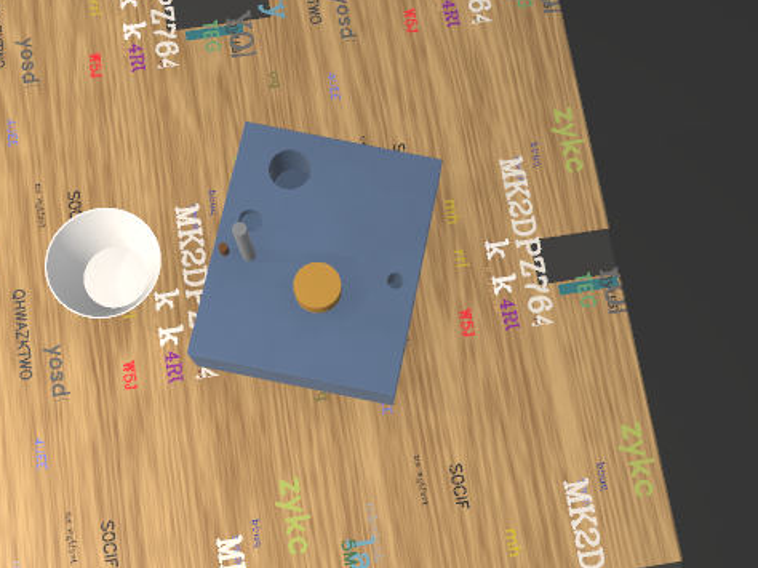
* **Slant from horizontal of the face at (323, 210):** 0°
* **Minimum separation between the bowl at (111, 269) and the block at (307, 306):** 3 centimeters
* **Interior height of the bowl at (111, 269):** 4 centimeters
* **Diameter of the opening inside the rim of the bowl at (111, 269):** 8 centimeters
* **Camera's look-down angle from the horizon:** 74°
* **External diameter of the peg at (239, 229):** 1 centimeter
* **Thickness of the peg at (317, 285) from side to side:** 3 centimeters
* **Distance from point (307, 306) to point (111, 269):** 16 centimeters
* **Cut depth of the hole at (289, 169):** 4 centimeters
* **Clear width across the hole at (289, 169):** 3 centimeters
